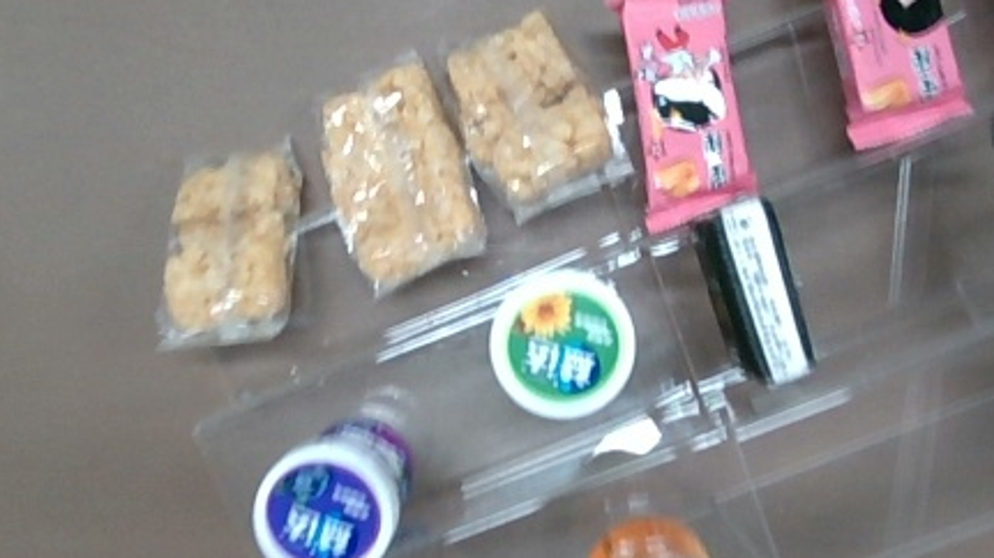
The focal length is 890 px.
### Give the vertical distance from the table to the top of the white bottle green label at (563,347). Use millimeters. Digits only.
170

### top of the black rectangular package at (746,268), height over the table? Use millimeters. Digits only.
142

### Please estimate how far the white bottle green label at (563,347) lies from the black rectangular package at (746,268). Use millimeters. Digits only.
85

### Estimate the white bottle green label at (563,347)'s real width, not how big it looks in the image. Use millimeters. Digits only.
42

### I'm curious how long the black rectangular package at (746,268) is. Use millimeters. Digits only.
75

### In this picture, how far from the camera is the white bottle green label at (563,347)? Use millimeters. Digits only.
335

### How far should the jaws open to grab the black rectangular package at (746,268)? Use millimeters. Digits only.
33

